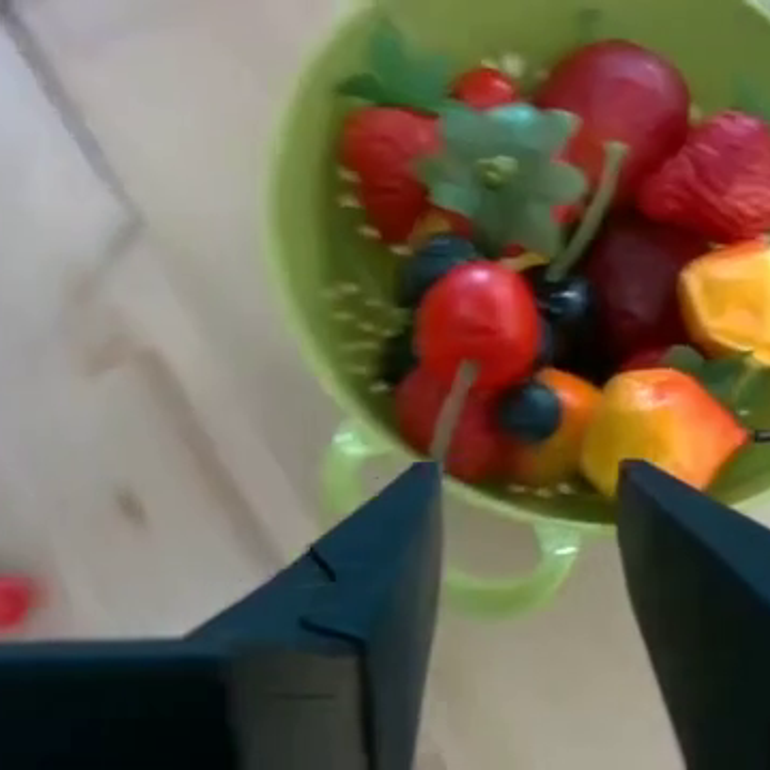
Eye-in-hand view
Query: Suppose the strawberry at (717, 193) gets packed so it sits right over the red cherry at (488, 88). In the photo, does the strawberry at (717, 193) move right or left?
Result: Left.
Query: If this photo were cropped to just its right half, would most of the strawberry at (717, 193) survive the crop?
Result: Yes.
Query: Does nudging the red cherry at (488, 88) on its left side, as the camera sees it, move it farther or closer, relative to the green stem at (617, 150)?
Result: Closer.
